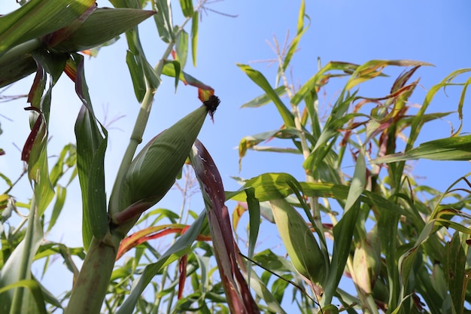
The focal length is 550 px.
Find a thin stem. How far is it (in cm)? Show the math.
Location: (139, 127)
Opposite edges: (110, 214), (187, 17)
Apparent span = sqrt((187 - 110)**2 + (214 - 17)**2) = 212 px
Actual span ~ 37.9 cm
Depth = focal length * actual span / apparent span = 550 * 37.9 / 212 = 98.3 cm
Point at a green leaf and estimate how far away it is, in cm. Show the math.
Location: (89, 161)
Opposite edges: (80, 56), (97, 238)
Apparent span = sqrt((97 - 80)**2 + (238 - 56)**2) = 183 px
Actual span ~ 29.9 cm
Depth = focal length * actual span / apparent span = 550 * 29.9 / 183 = 89.9 cm
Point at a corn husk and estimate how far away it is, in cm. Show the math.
Location: (158, 166)
Opposite edges: (116, 223), (203, 105)
Apparent span = sqrt((203 - 116)**2 + (223 - 105)**2) = 147 px
Actual span ~ 22.1 cm
Depth = focal length * actual span / apparent span = 550 * 22.1 / 147 = 82.7 cm
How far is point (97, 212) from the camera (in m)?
0.80
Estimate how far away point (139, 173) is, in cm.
82.1
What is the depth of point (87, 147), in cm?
95.2
